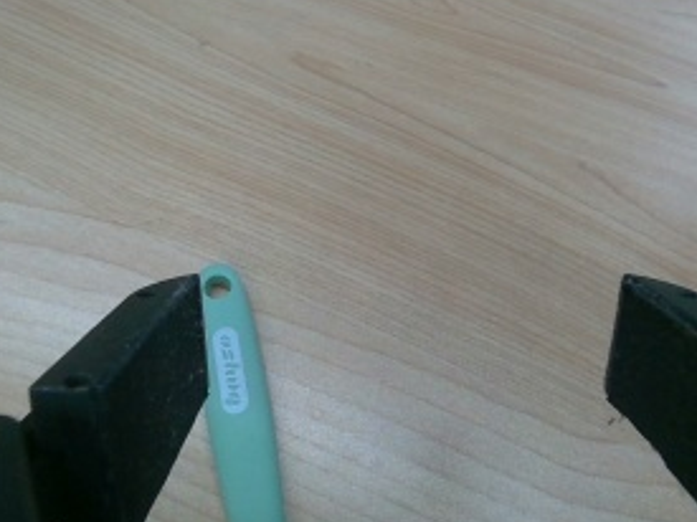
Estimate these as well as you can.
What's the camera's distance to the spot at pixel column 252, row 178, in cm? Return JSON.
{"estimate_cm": 19.0}
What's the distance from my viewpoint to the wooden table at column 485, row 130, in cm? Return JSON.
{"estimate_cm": 20.8}
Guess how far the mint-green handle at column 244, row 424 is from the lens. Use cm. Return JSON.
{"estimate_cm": 14.6}
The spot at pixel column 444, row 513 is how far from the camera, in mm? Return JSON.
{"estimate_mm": 146}
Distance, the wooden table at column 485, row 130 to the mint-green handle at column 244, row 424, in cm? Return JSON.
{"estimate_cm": 13.7}
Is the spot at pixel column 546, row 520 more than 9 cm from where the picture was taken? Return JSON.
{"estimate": true}
